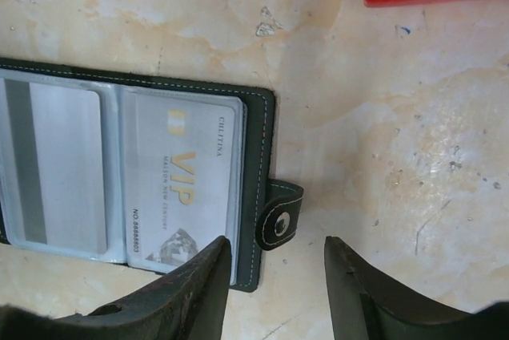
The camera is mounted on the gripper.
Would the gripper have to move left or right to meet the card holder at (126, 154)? left
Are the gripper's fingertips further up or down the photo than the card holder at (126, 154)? down
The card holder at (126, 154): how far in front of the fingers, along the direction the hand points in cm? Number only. 4
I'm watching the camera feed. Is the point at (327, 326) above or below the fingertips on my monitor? below
